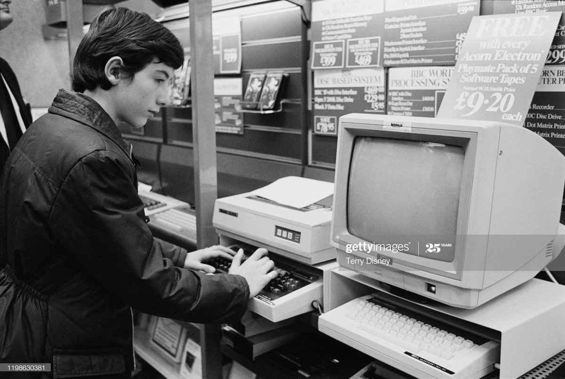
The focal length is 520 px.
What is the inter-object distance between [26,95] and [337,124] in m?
2.26

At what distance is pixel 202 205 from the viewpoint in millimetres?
2072

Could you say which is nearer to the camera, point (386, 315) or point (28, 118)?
point (386, 315)

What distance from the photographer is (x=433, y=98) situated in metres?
2.01

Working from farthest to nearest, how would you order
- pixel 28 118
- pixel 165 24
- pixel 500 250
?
pixel 165 24 > pixel 28 118 > pixel 500 250

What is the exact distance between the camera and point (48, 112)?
1429mm

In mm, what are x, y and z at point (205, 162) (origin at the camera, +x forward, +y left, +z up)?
(2049, 299, 104)

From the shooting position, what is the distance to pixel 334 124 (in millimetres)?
2404

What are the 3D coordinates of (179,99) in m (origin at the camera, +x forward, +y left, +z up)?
(3.22, 0.63, 0.55)

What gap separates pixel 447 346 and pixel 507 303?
0.73 feet

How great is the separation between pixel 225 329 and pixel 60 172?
3.27ft

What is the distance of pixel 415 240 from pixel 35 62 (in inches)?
121

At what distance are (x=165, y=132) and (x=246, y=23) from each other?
1132 millimetres

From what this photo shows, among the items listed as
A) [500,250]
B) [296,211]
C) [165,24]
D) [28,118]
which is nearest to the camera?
[500,250]

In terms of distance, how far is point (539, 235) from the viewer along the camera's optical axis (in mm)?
1395

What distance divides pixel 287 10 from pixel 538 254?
166 centimetres

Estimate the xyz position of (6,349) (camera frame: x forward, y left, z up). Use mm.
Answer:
(1390, 732, -425)

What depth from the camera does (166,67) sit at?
1465 mm

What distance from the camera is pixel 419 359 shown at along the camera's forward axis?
1.24m

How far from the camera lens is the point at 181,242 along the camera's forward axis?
2.36 metres

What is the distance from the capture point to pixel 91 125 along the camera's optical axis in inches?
53.6

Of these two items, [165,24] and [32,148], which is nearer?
[32,148]
